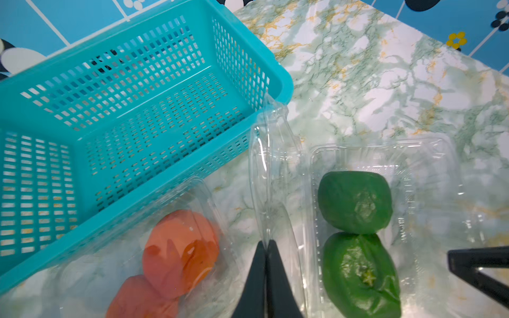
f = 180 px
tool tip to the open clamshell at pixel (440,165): 11.4 inches
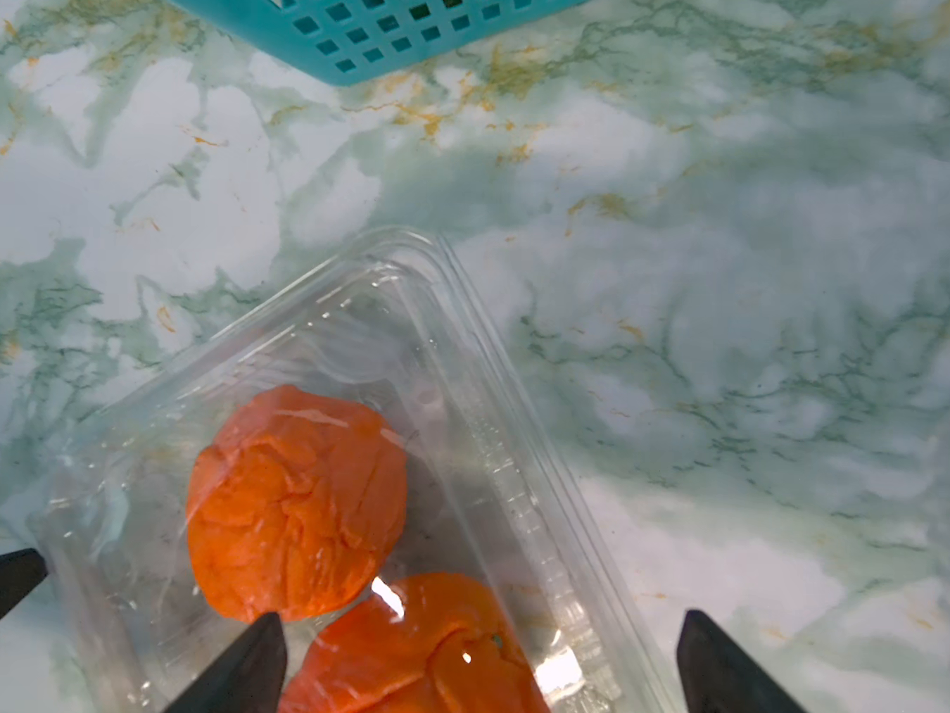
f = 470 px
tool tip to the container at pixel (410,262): 5.0 inches
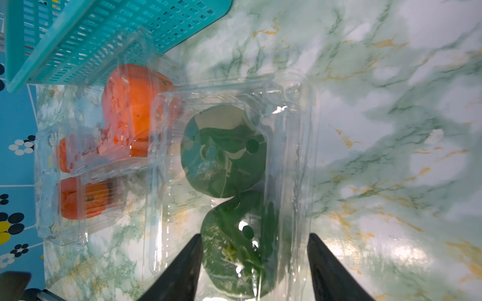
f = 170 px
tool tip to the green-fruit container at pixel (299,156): 3.4 inches
